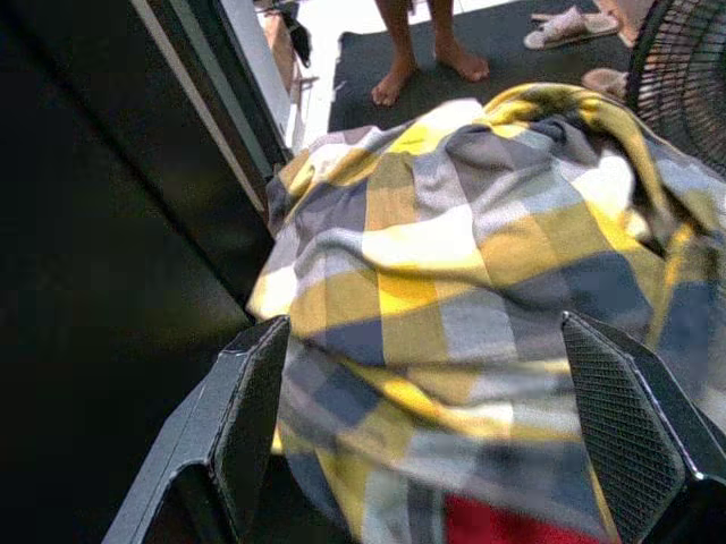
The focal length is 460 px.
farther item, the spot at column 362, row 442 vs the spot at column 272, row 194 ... The spot at column 272, row 194
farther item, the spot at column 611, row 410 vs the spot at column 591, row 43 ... The spot at column 591, row 43
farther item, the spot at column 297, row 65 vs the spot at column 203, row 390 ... The spot at column 297, row 65
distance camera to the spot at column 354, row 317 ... 251 millimetres
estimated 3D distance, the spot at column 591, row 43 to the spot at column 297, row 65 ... 786 millimetres
